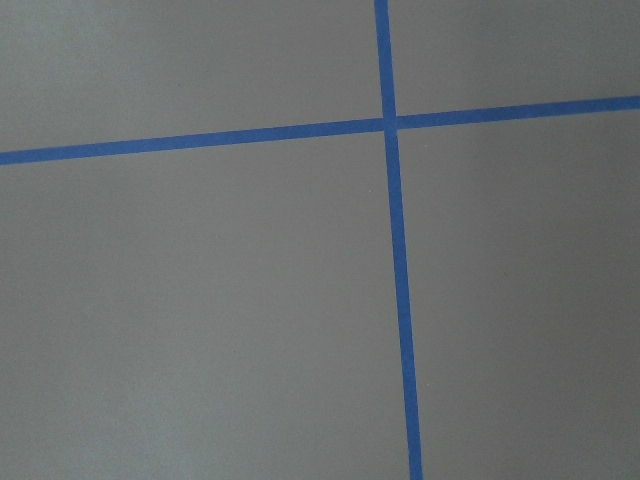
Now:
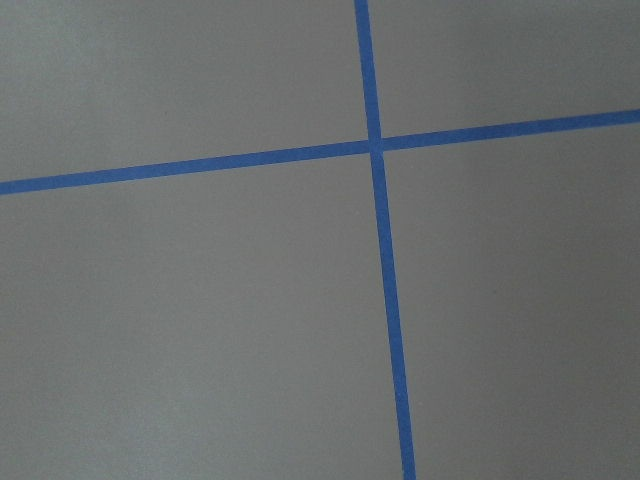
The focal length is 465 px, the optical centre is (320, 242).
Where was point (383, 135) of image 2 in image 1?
[398, 113]
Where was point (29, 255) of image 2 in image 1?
[37, 226]
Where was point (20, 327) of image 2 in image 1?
[26, 298]
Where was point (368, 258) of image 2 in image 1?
[379, 236]
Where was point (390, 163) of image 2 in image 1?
[404, 142]
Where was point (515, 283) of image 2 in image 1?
[526, 265]
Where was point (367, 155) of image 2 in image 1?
[381, 133]
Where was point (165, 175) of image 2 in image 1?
[177, 148]
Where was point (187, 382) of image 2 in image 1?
[194, 357]
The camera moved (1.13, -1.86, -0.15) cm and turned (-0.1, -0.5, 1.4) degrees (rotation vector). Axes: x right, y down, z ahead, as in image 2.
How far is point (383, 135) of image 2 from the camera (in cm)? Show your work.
In image 1: (398, 113)
Lens distortion: small
Corrected for the turn = (398, 113) rotated by (0.1, 0.5, -1.4) degrees = (399, 110)
Disparity in y = 110 - 135 = -25 px
Pixels from centre = 110 - 242 = -132 px
Depth = (focal length * move down - pixels from centre * move ahead) / disparity = (465 * (-1.86) - (-132) * (-0.15)) / (-25) = (-864.9 - 19.8) / (-25) = -884.7 / (-25) = 35.4 cm
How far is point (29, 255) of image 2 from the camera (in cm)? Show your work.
In image 1: (37, 226)
Lens distortion: small
Corrected for the turn = (37, 226) rotated by (0.1, 0.5, -1.4) degrees = (42, 232)
Disparity in y = 232 - 255 = -23 px
Pixels from centre = 232 - 242 = -10 px
Depth = (focal length * move down - pixels from centre * move ahead) / disparity = (465 * (-1.86) - (-10) * (-0.15)) / (-23) = (-864.9 - 1.5) / (-23) = -866.4 / (-23) = 37.7 cm
